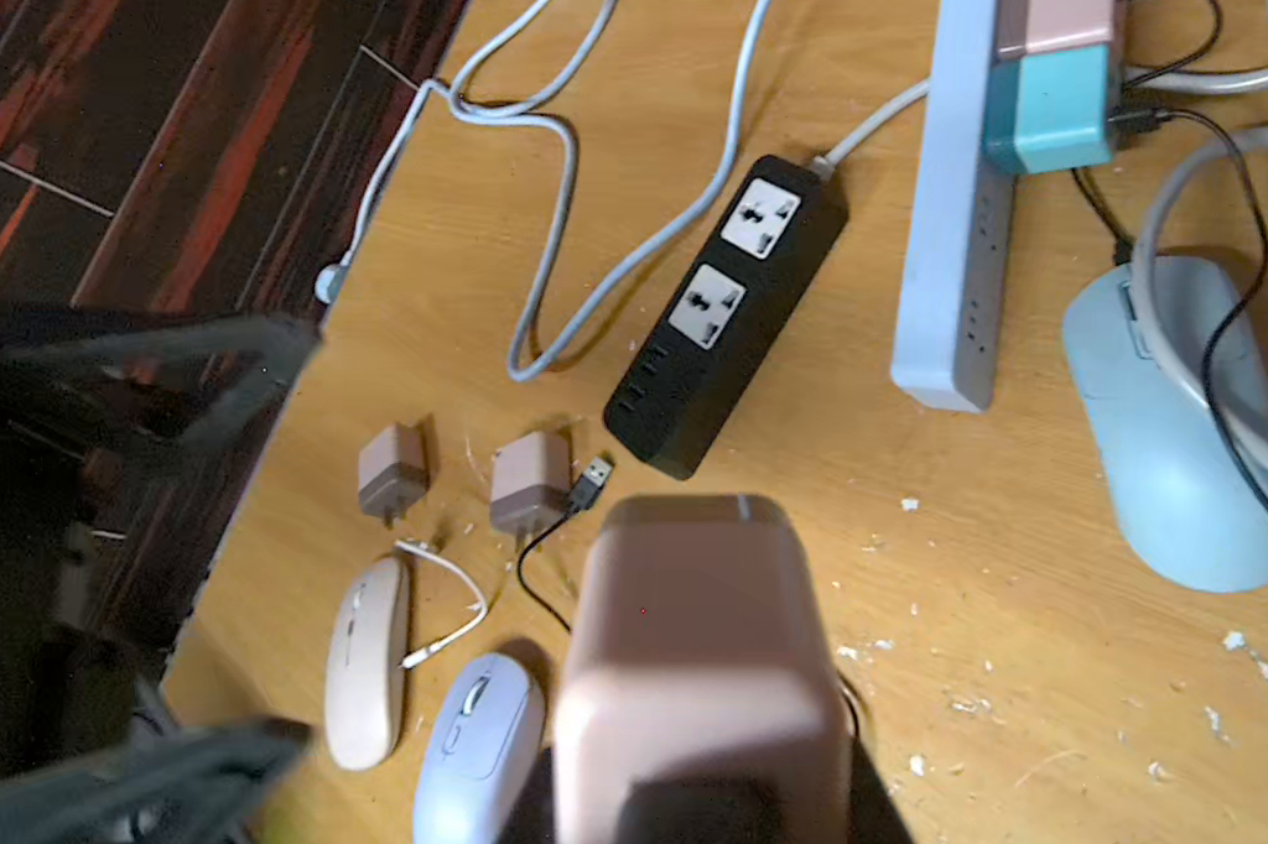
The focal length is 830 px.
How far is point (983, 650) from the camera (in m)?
0.31
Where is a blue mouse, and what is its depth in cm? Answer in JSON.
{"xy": [1199, 529], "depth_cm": 26.6}
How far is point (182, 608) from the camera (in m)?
0.74
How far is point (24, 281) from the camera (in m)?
0.63
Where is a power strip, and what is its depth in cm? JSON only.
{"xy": [762, 255], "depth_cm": 40.7}
